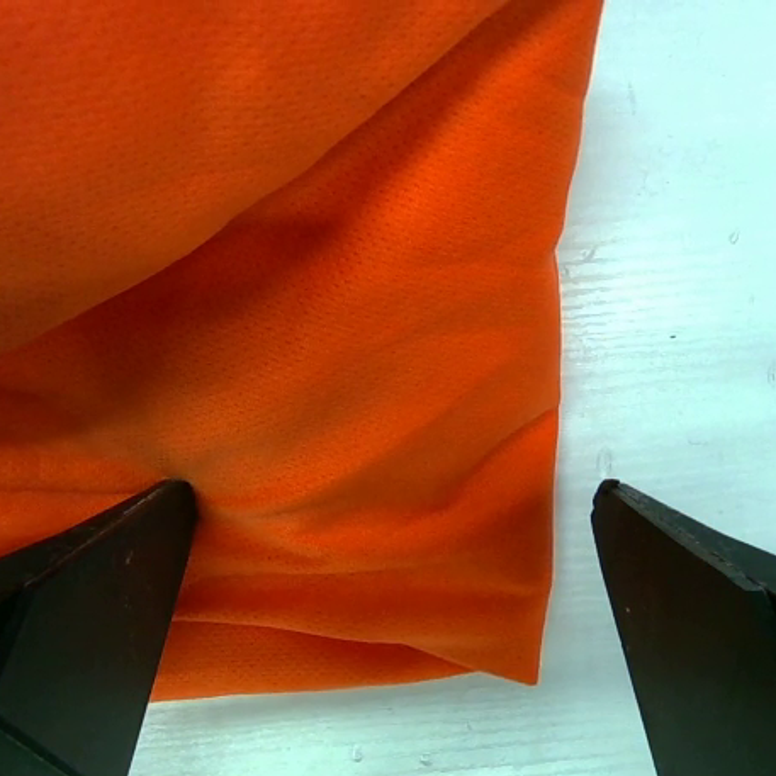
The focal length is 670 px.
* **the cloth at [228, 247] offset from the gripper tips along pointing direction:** 1.8 centimeters.
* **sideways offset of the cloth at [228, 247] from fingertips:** Left 2.9 centimeters.
